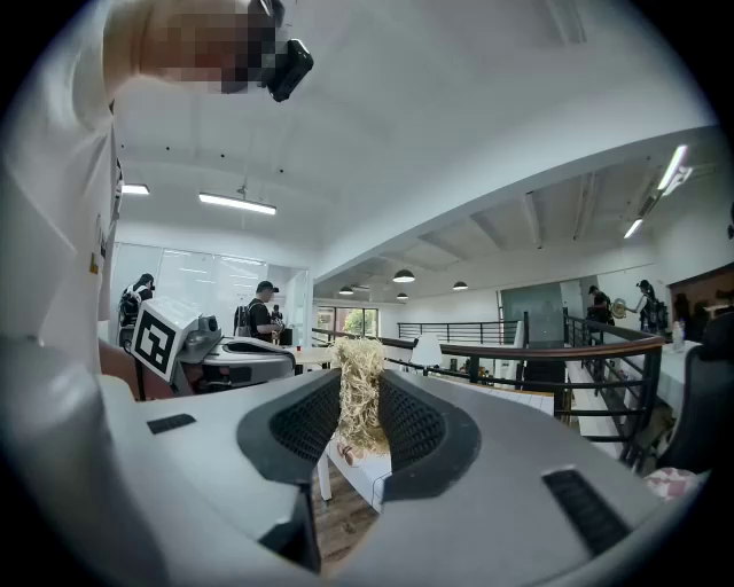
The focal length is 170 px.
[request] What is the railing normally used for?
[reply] It keeps people from falling over an edge.
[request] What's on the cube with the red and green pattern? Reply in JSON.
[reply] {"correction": "The cube's pattern is black and white, not red and green", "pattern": "a square black and white marker"}
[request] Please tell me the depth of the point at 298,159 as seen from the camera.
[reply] About 236 cm from the camera.
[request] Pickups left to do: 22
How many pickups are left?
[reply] 22 pickups
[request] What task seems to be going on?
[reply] Picking up a stringy, straw-coloured bundle
